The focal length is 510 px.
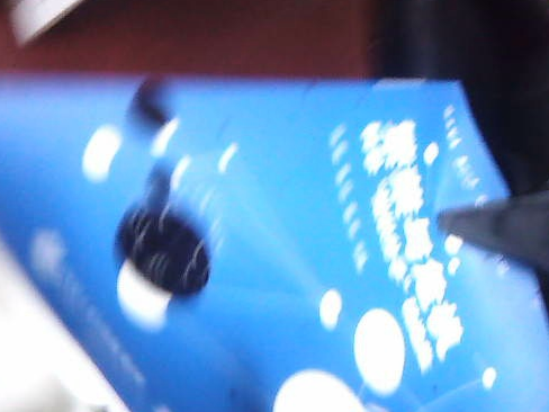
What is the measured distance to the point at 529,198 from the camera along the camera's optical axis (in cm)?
22.5

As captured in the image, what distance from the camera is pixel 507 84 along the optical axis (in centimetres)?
122.9

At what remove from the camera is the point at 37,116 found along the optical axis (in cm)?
16.9

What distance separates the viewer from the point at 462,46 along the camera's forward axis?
1.125 metres

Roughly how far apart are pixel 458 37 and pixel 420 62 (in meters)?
0.184

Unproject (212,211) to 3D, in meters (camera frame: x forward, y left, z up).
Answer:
(0.204, 0.025, -0.002)

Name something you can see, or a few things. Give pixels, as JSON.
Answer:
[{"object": "cover", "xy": [254, 236]}]

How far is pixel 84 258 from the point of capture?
6.51 inches

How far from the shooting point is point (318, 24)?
0.303 m

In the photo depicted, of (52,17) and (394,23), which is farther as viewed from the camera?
(394,23)

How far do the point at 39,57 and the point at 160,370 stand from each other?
0.365 ft

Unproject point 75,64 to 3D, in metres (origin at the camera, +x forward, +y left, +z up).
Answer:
(0.183, 0.069, 0.049)

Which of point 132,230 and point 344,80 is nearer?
point 132,230

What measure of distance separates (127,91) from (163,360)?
0.099 m

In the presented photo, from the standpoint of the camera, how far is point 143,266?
0.178 m

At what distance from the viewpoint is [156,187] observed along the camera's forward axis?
0.191 m

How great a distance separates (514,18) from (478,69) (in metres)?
0.184

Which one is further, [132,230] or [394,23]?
[394,23]
